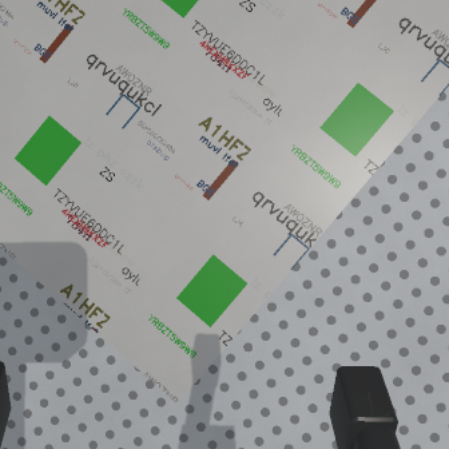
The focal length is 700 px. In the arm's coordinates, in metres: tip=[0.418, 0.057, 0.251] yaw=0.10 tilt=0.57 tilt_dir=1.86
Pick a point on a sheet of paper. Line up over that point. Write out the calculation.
Sheet of paper: at (199, 80)
Spot straight below the gripper: (216, 297)
Error right in the picture ≈ -0.009 m
Error up in the picture ≈ 0.099 m
Picture right, in the arm's axes = (cos(yaw), sin(yaw)) = (cos(0.10), sin(0.10)) = (0.995, 0.100)
Picture up, in the arm's axes = (-sin(yaw), cos(yaw)) = (-0.100, 0.995)
Move = error right × picture right + error up × picture up = -0.009 × (0.995, 0.100) + 0.099 × (-0.100, 0.995) = (-0.019, 0.098) m
Target = tip + move = (0.418, 0.057) + (-0.019, 0.098) = (0.399, 0.155) m
Length of the move = √((-0.019)² + 0.098²) = 0.100 m
Lined up to begin with (within 0.02 m)? 0.100 ≥ 0.02, so no
